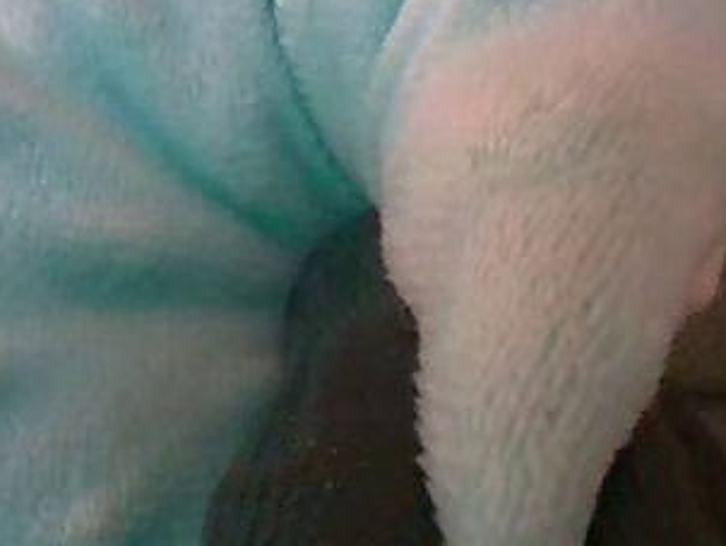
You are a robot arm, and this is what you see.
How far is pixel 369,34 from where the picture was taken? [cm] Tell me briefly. Roughly 8.8 centimeters.
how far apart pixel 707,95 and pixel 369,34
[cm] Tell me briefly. I'd say 3.2 centimeters.
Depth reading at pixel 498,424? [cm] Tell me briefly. Looks like 6.1 centimeters.
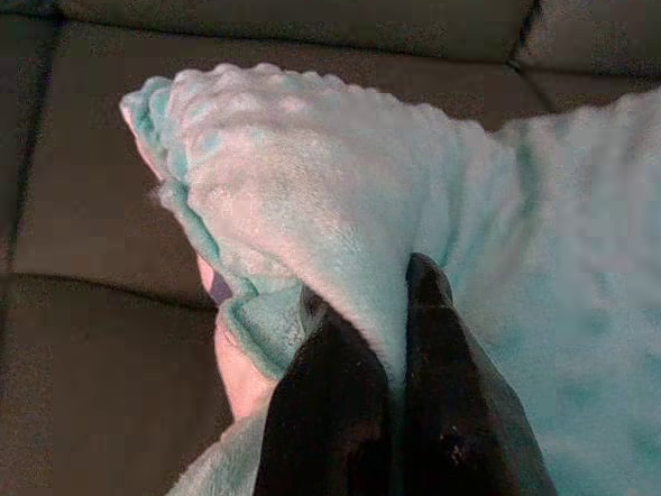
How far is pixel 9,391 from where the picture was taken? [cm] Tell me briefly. Roughly 23.6 centimeters.
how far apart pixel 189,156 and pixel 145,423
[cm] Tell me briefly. I'd say 17.1 centimeters.
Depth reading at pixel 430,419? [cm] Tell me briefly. Looks like 5.9 centimeters.
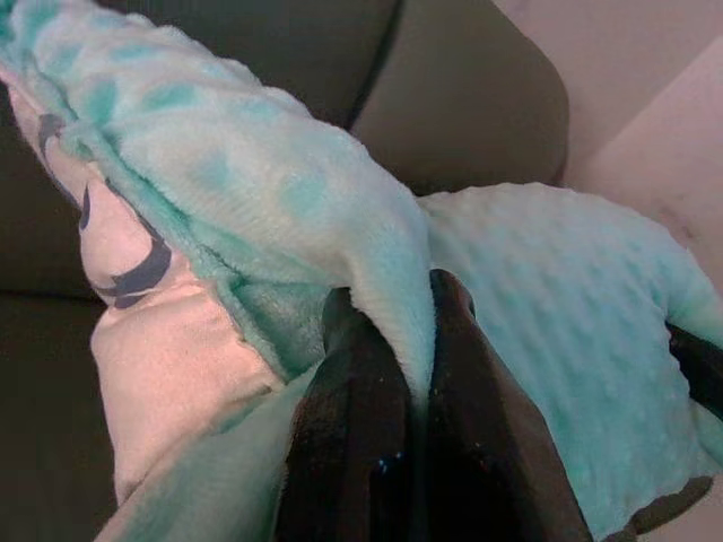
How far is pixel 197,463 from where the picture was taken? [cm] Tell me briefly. Roughly 7.6 centimeters.
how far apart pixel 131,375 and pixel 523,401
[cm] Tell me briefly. I'd say 9.8 centimeters.
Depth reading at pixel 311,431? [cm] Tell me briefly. Looks like 6.0 centimeters.
